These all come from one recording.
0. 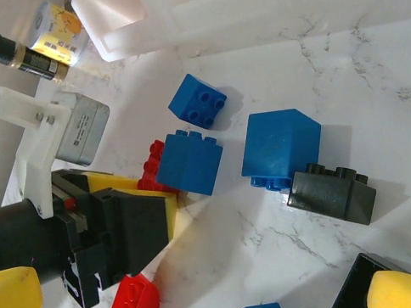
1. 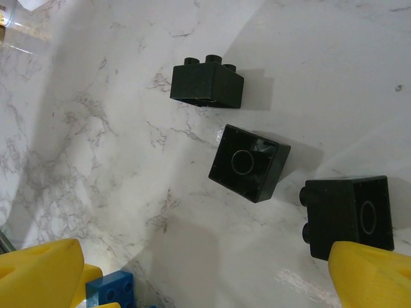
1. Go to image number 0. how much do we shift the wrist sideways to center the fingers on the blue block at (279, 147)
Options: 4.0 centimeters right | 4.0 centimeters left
4.0 centimeters right
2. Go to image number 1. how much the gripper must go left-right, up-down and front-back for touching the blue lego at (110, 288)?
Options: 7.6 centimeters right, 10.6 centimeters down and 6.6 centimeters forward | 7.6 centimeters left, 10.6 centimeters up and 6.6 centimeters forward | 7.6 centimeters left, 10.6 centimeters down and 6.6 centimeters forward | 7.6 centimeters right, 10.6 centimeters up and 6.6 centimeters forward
7.6 centimeters left, 10.6 centimeters down and 6.6 centimeters forward
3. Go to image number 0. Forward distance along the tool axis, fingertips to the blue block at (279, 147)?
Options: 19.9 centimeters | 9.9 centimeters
9.9 centimeters
